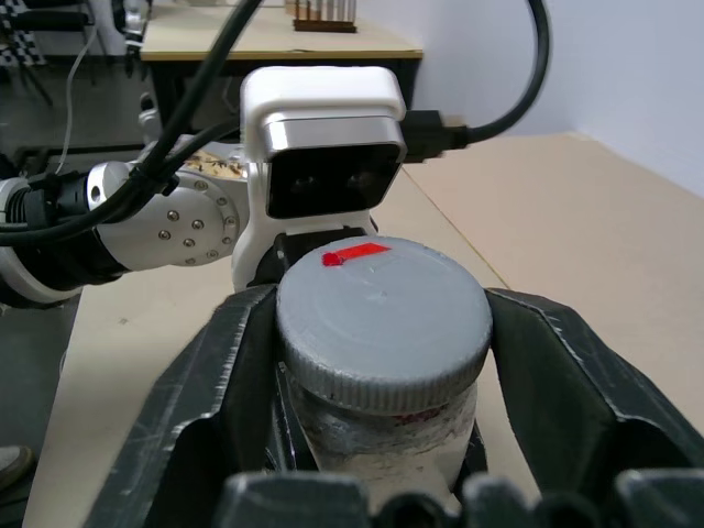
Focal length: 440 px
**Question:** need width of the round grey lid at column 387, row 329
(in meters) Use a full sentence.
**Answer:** Side to side, the width of the round grey lid at column 387, row 329 is about 0.04 m.

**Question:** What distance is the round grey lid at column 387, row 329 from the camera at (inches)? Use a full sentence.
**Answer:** Along the camera's viewing axis, the round grey lid at column 387, row 329 is 3 in out.

